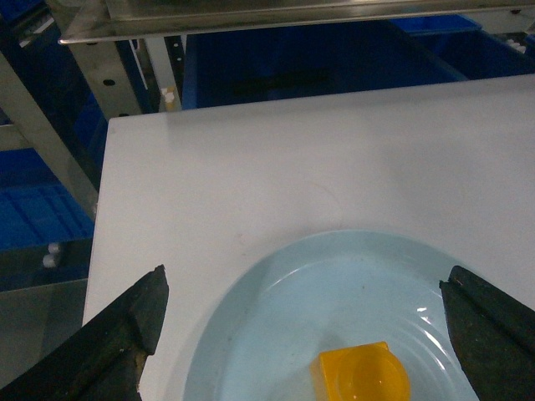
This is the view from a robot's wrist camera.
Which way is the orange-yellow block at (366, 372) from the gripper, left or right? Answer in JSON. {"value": "right"}
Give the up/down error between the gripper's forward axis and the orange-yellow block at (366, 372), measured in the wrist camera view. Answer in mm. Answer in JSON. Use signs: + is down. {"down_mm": 45}
